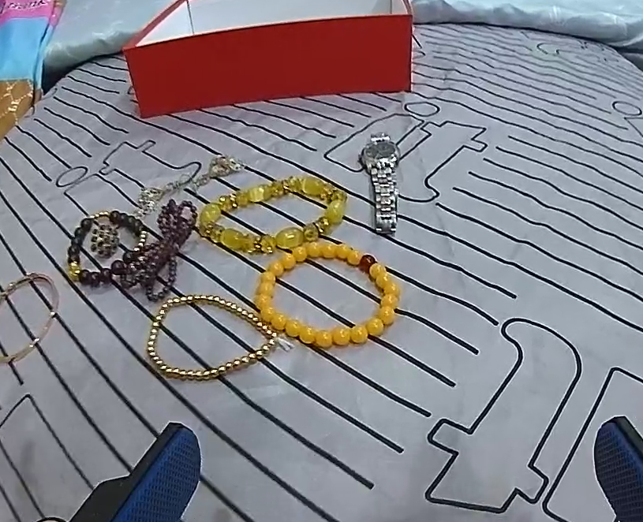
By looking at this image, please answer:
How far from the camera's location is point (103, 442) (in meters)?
0.182

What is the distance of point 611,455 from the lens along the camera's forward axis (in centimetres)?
9.2

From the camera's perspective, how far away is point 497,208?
26.1 cm

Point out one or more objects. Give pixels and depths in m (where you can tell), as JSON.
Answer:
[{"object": "silver watch", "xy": [383, 184], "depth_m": 0.278}, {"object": "red open box", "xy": [271, 58], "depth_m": 0.354}, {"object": "thin gold bangle", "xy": [22, 318]}, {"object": "orange bead bracelet", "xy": [327, 295]}, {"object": "yellow stone bracelet", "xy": [271, 220]}, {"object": "gold bead bracelet", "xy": [211, 338]}]

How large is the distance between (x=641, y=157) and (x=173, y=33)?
1.452 feet

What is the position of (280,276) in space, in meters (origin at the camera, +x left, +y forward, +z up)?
(0.020, 0.241, -0.007)

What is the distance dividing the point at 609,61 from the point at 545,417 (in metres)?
0.447

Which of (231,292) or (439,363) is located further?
(231,292)

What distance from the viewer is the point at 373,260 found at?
0.236 m

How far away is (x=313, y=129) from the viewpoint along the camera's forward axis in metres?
0.335

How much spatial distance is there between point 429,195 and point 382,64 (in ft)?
0.467

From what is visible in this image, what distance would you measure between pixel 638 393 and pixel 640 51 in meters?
0.515

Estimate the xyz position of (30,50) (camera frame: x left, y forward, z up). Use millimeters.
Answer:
(385, 507, 272)

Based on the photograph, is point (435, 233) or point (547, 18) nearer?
point (435, 233)

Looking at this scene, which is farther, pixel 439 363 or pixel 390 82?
pixel 390 82

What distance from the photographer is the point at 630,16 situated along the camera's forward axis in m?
0.469

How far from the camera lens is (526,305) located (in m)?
0.210

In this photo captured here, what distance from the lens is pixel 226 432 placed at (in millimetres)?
181
